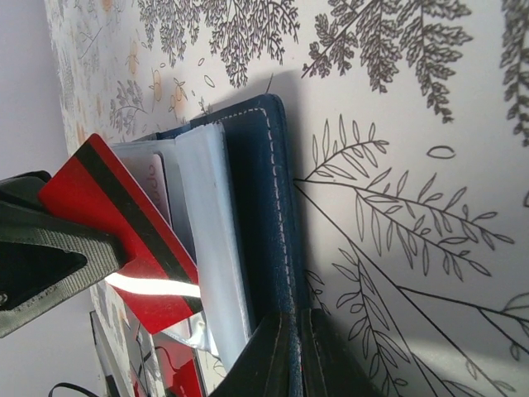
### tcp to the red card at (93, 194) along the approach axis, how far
6.5 cm

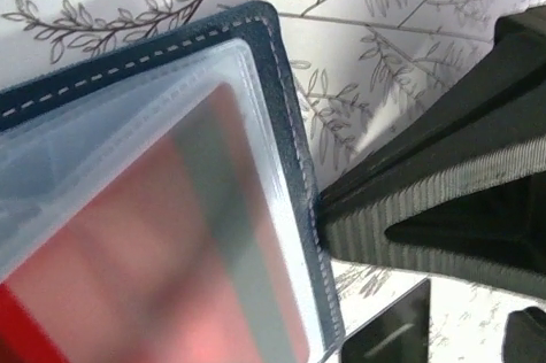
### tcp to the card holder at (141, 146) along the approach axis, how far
0.6 cm

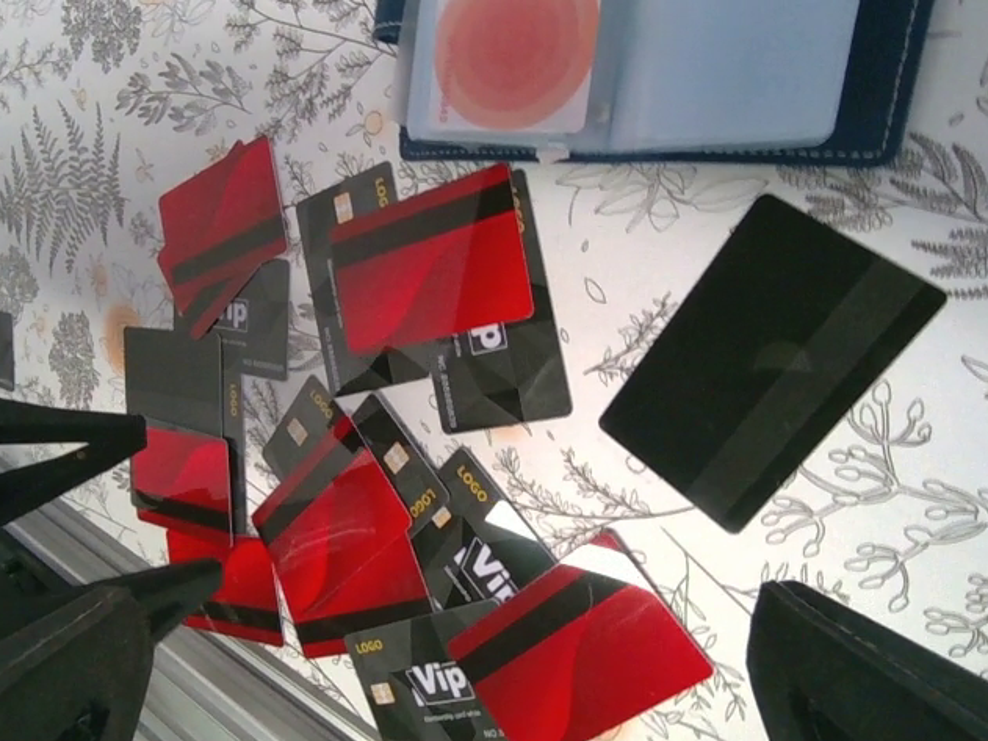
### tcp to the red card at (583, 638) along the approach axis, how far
9.8 cm

